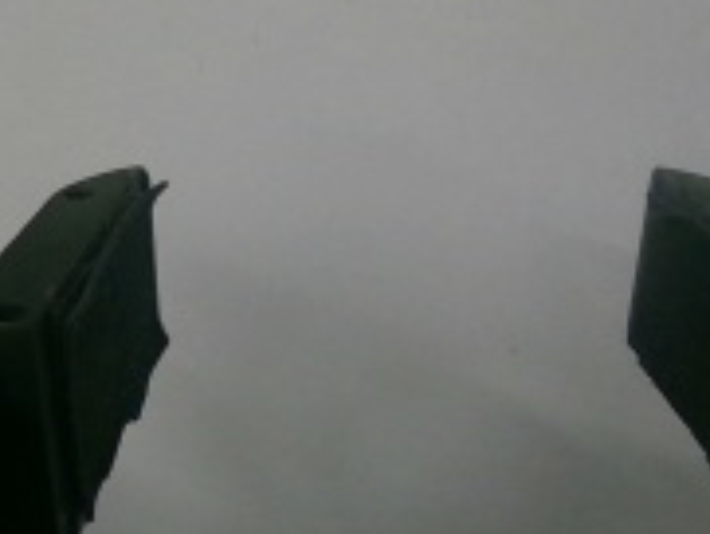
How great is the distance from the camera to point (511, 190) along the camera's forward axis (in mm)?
145

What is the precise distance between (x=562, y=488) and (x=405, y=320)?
3.4cm

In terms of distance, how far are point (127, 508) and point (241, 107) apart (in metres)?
0.08

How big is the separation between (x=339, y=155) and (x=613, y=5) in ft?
0.21

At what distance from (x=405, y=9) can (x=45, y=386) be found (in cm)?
12.7

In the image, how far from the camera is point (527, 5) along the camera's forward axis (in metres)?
0.17

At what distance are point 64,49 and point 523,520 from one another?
0.13 metres

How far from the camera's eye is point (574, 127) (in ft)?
0.50

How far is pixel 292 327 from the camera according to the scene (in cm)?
13.5

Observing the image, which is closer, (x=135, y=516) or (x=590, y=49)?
(x=135, y=516)

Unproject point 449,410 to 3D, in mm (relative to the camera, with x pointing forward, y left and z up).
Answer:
(125, -13, -20)

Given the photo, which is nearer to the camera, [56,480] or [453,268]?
[56,480]

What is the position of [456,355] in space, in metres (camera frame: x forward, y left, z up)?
(0.130, -0.015, -0.013)

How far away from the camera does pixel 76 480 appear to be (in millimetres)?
74

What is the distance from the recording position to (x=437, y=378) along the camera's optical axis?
12.8cm

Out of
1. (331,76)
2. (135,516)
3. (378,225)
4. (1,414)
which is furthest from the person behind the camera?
(331,76)

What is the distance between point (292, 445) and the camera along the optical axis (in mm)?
125

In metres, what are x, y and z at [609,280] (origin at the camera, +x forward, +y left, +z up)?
(0.134, -0.039, -0.002)

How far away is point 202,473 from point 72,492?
0.168ft

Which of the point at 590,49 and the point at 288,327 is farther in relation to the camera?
the point at 590,49

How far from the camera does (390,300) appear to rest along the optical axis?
136mm

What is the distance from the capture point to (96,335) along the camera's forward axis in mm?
78

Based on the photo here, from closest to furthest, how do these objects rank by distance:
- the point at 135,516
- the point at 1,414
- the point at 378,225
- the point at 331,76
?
the point at 1,414 → the point at 135,516 → the point at 378,225 → the point at 331,76
